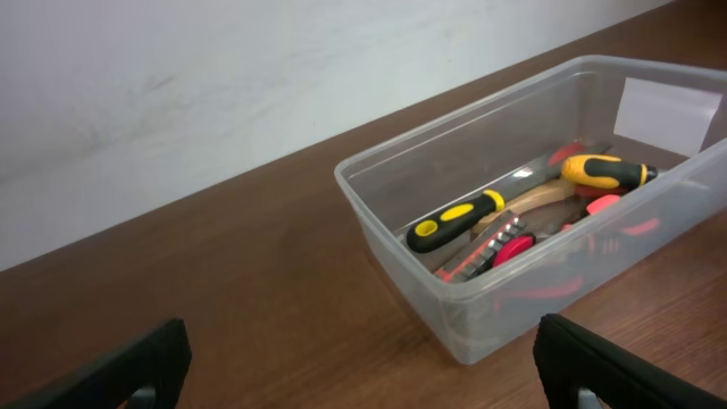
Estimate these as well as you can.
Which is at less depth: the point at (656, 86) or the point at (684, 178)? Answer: the point at (684, 178)
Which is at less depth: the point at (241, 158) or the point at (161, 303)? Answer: the point at (161, 303)
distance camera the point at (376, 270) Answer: around 35.8 cm
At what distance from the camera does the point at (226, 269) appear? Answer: around 41.5 cm
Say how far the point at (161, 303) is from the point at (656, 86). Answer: around 54.5 cm
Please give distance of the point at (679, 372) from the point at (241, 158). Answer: around 57.2 cm
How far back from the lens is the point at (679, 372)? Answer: around 22.5 cm
